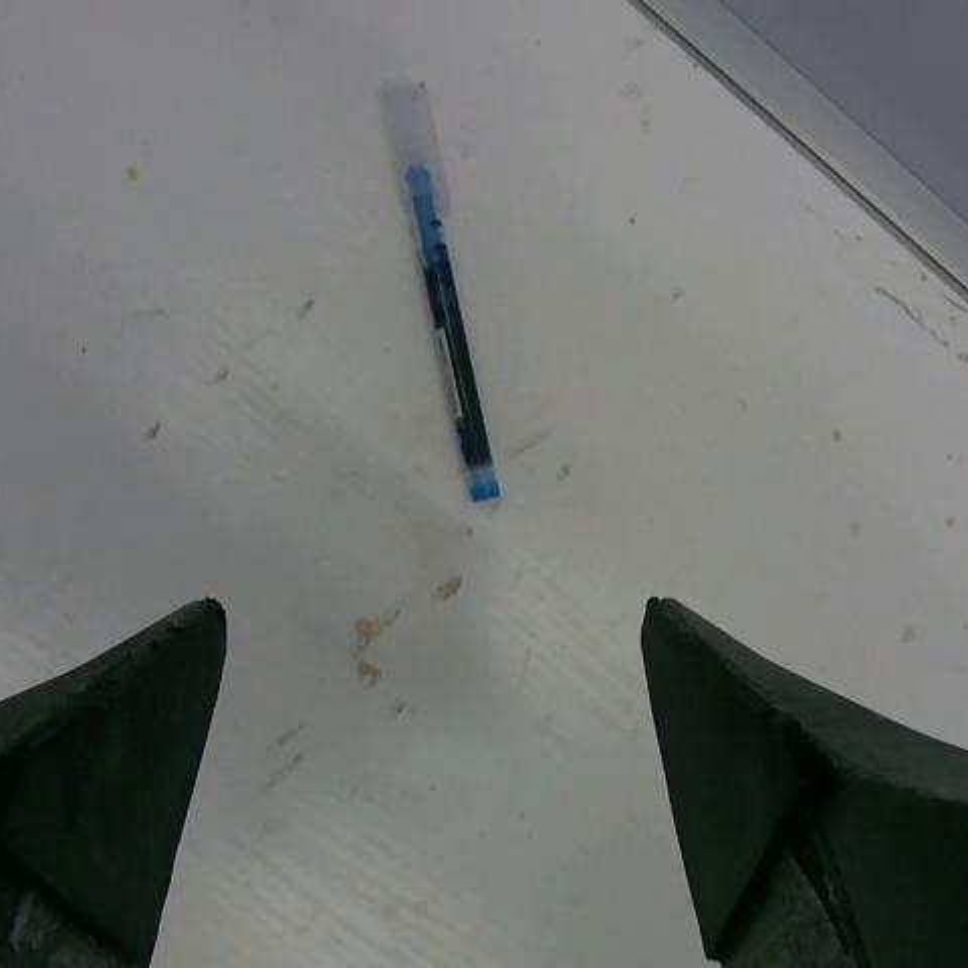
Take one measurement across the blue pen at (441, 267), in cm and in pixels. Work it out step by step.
Actual size ≈ 14.5 cm
Endpoints: (402, 83), (491, 499)
Apparent size = √((491 − 402)² + (499 − 83)²) = 425 px
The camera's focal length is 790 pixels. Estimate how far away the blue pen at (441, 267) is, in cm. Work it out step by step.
Depth = focal length × actual size ÷ apparent size = 790 × 14.5 ÷ 425 = 27.0 cm
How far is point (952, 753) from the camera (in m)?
0.08
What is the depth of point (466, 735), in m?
0.26
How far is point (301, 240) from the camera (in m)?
0.26
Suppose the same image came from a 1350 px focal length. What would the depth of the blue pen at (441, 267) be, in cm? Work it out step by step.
Depth = focal length × actual size ÷ apparent size = 1350 × 14.5 ÷ 425 = 46.1 cm
